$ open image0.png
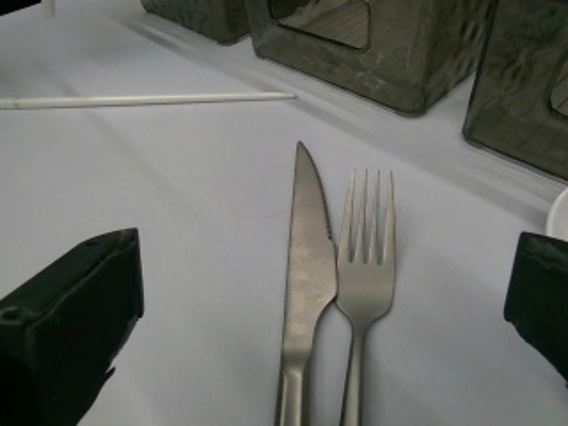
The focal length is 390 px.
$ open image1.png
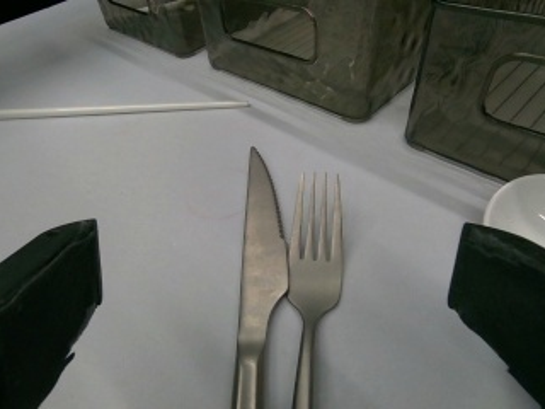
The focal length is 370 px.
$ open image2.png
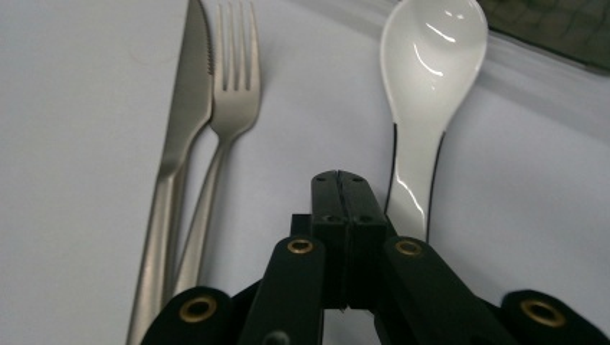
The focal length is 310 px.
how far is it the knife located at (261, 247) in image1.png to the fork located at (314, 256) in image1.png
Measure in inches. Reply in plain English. Just about 1.0 inches.
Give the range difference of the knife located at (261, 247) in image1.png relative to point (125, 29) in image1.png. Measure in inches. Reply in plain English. Looks like -7.5 inches.
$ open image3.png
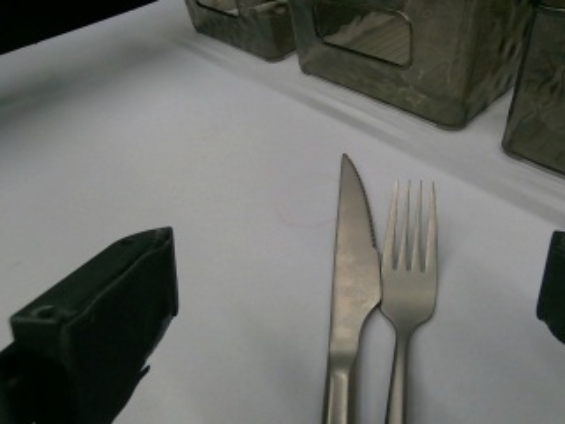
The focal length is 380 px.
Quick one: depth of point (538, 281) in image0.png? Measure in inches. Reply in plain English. The depth is 3.0 inches.
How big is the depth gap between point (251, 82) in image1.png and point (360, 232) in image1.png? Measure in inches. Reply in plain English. 3.9 inches more distance.
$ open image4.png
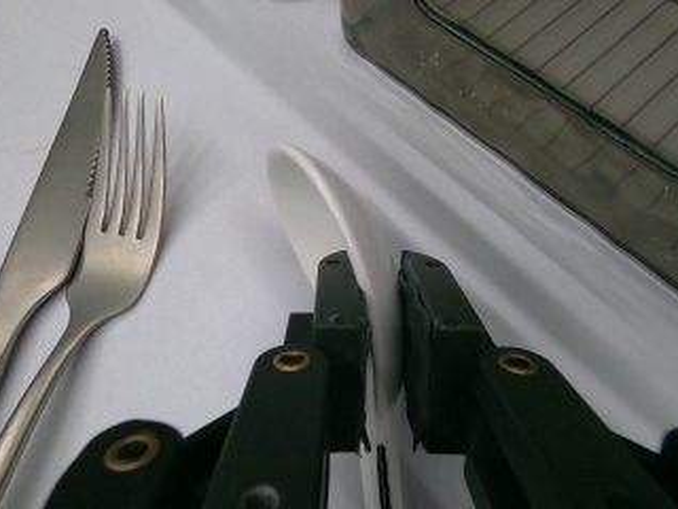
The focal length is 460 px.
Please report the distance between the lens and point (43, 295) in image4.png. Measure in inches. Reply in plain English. Estimated at 4.9 inches.
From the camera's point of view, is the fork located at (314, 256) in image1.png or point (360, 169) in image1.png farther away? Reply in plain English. Point (360, 169) in image1.png is further.
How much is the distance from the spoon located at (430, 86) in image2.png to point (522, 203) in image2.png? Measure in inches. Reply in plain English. Close to 2.3 inches.
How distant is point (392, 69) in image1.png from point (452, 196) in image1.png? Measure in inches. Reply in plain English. Approximately 3.4 inches.
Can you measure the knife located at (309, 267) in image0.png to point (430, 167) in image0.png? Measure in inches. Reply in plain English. That's roughly 3.3 inches.
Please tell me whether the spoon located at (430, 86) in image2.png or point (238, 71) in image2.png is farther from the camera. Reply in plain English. Point (238, 71) in image2.png, by depth.
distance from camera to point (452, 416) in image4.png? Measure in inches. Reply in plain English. 2.9 inches from the camera.
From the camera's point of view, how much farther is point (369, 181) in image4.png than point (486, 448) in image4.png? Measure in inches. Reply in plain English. Approximately 2.6 inches.
